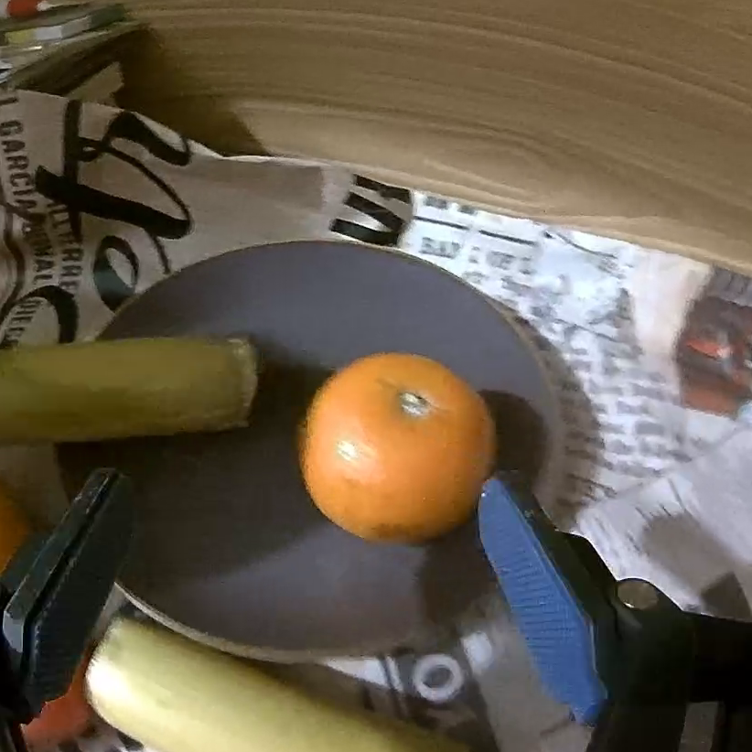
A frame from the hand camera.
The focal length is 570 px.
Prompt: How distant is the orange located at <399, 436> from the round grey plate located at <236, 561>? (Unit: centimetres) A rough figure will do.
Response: 7 cm

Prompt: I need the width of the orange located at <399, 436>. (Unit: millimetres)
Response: 63 mm

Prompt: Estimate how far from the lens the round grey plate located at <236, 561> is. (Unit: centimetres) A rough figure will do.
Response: 18 cm

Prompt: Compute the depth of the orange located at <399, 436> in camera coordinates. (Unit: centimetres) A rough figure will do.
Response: 17 cm

